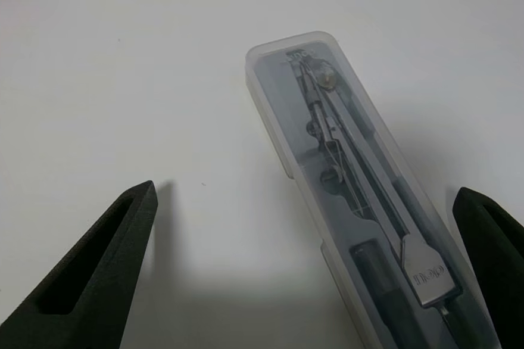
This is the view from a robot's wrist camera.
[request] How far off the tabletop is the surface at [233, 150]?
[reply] 0.0 cm
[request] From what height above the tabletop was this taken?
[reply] 13.0 cm
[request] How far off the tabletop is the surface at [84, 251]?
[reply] 4.3 cm
